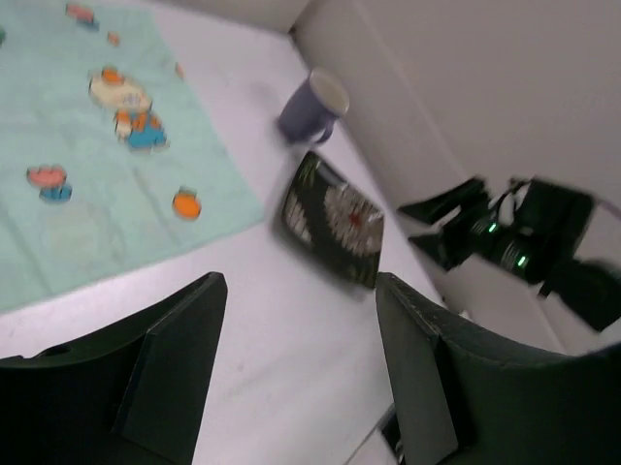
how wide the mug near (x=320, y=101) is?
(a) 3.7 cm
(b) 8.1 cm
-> b
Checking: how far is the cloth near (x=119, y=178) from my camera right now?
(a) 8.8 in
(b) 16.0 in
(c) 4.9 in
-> b
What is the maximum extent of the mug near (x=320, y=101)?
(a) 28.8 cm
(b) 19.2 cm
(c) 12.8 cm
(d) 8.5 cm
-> c
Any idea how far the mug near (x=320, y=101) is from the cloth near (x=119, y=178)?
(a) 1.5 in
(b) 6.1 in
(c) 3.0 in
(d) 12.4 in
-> d
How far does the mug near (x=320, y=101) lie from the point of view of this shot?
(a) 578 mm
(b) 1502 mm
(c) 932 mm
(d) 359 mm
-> a
